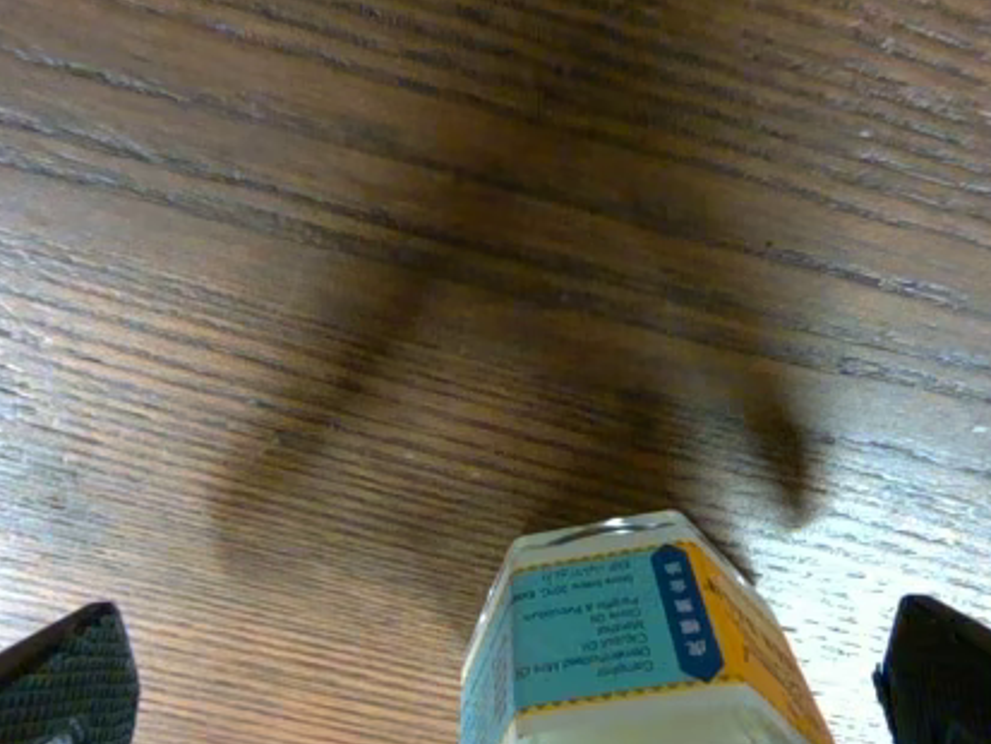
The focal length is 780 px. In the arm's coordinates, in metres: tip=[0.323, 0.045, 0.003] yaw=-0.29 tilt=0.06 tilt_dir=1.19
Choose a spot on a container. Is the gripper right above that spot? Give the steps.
Container: pixel (634, 687)
Spot straight below the gripper: (509, 592)
Error right in the picture ≈ 0.013 m
Error up in the picture ≈ 0.009 m (as if seen from straight overhead; perspective puts the point's pixel below the landing spot)
Picture right, in the arm's axes = (cos(yaw), sin(yaw)) = (cos(-0.29), sin(-0.29)) = (0.958, -0.286)
Picture up, in the arm's axes = (-sin(yaw), cos(yaw)) = (0.286, 0.958)
Move = error right * picture right + error up * picture up = 0.013 * (0.958, -0.286) + 0.009 * (0.286, 0.958) = (0.015, 0.005) m
Goal = tip + move = (0.323, 0.045) + (0.015, 0.005) = (0.338, 0.050) m
Length of the move = sqrt(0.015^2 + 0.005^2) = 0.016 m
Lined up (within 0.02 m)? 0.016 < 0.02, so yes
